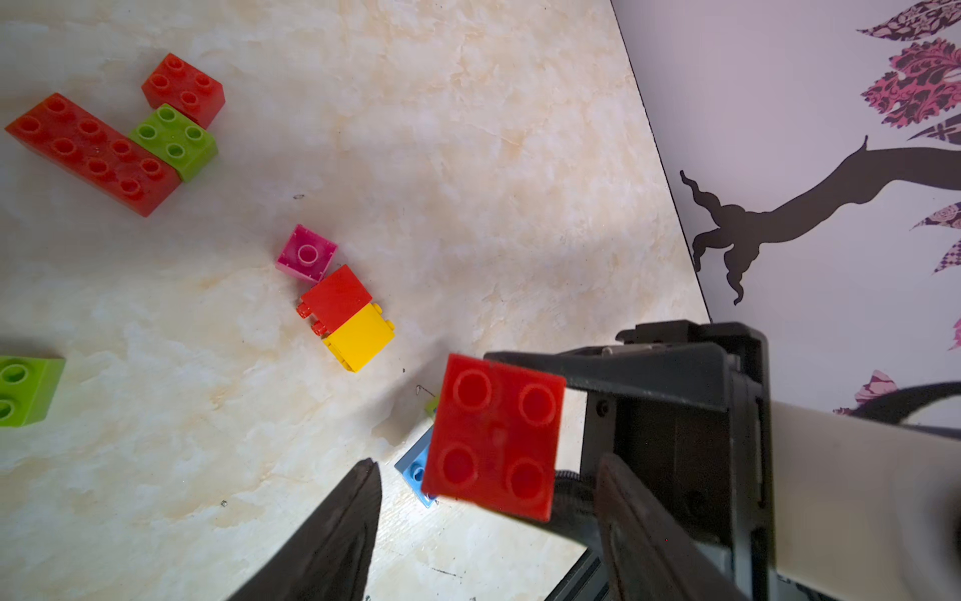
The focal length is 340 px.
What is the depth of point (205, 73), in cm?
24.7
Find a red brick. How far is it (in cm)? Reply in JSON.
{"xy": [494, 434], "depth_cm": 8.3}
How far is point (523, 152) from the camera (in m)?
0.41
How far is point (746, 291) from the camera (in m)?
0.61
